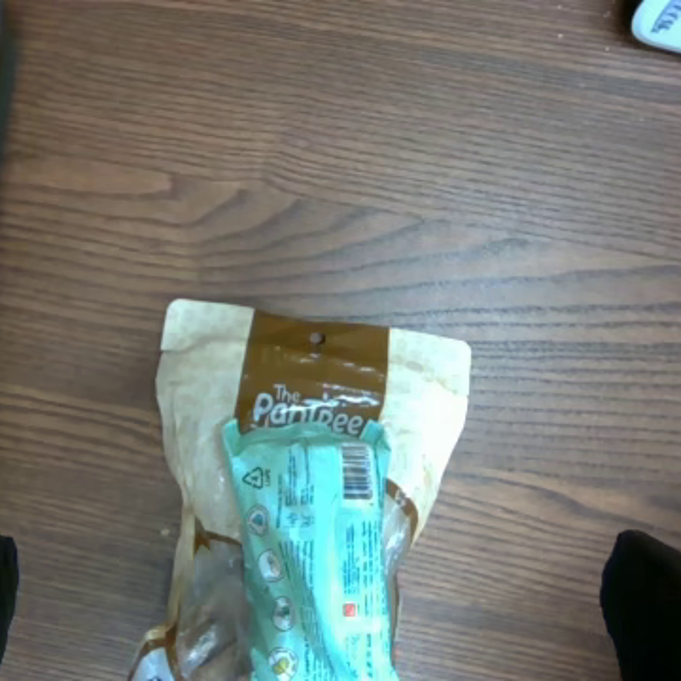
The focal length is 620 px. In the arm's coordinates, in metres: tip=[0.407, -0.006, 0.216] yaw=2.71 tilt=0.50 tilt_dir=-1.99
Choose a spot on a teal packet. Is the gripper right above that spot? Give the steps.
Teal packet: pixel (307, 470)
Going straight down, the gripper lands at: (303, 433)
Gap right in the image: about 0.002 m
Gap up in the image: about -0.016 m
Image right, in the arm's axes = (cos(yaw), sin(yaw)) = (cos(2.71), sin(2.71)) = (-0.908, 0.418)
Image up, in the arm's axes = (-sin(yaw), cos(yaw)) = (-0.418, -0.908)
Move = gap right * image right + gap up * image up = 0.002 * (-0.908, 0.418) + (-0.016) * (-0.418, -0.908) = (0.005, 0.015) m
New position = tip + move = (0.407, -0.006) + (0.005, 0.015) = (0.412, 0.009) m
Length of the move = sqrt(0.005^2 + 0.015^2) = 0.016 m
Lined up (within 0.02 m)? 0.016 < 0.02, so yes
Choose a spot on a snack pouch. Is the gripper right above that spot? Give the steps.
Snack pouch: pixel (290, 394)
Going straight down, the gripper lands at: (303, 433)
Gap right in the image: about -0.006 m
Gap up in the image: about 0.016 m
Image right, in the arm's axes = (cos(yaw), sin(yaw)) = (cos(2.71), sin(2.71)) = (-0.908, 0.418)
Image up, in the arm's axes = (-sin(yaw), cos(yaw)) = (-0.418, -0.908)
Move = gap right * image right + gap up * image up = -0.006 * (-0.908, 0.418) + 0.016 * (-0.418, -0.908) = (-0.001, -0.017) m
New position = tip + move = (0.407, -0.006) + (-0.001, -0.017) = (0.406, -0.023) m
Length of the move = sqrt((-0.001)^2 + (-0.017)^2) = 0.017 m
Lined up (within 0.02 m)? 0.017 < 0.02, so yes
